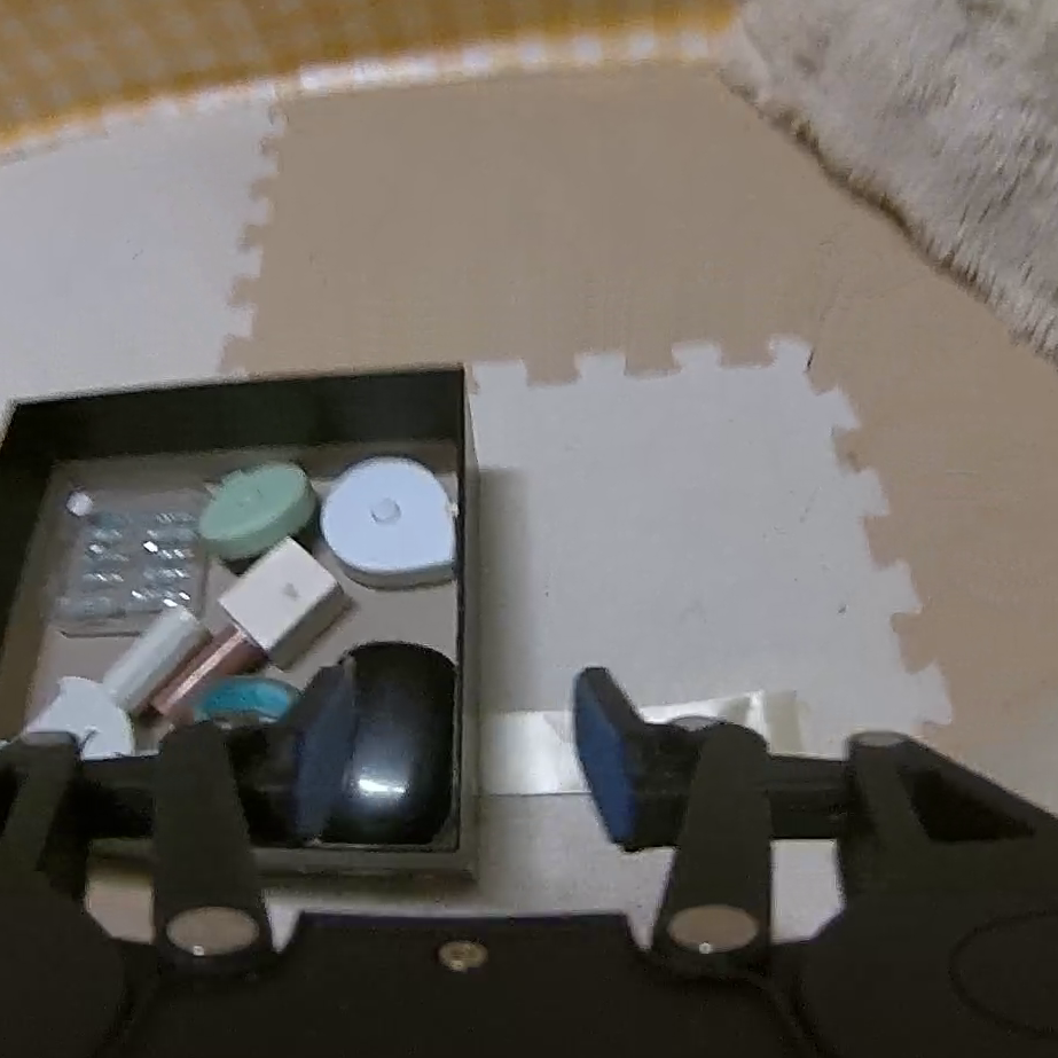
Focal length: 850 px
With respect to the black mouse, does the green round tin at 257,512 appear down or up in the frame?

up

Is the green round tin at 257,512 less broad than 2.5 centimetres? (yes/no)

no

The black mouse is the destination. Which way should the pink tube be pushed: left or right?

right

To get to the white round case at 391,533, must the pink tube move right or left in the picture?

right

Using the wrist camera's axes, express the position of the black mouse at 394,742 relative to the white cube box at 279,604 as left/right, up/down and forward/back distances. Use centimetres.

right 4.7 centimetres; down 3.9 centimetres; back 4.3 centimetres

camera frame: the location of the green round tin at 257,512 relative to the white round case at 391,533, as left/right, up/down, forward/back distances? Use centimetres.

left 5.4 centimetres; up 0.8 centimetres; back 0.0 centimetres

